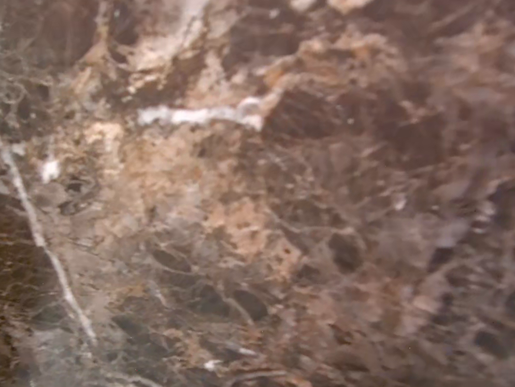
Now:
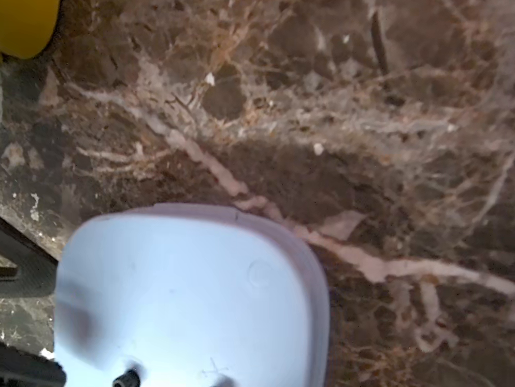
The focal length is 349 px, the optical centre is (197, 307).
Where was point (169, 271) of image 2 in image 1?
out of view
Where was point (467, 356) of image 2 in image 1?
out of view
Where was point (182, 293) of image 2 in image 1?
out of view
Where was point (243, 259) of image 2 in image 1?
out of view
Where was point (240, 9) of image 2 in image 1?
out of view
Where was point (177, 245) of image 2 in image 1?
out of view
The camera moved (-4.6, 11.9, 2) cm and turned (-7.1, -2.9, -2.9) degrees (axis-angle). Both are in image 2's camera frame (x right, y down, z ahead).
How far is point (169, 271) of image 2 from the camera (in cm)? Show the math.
In image 1: out of view, so can't triangulate
Depth by eye ~ 8.8 cm
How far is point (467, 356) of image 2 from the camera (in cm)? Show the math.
In image 1: out of view, so can't triangulate
Depth by eye ~ 10.6 cm
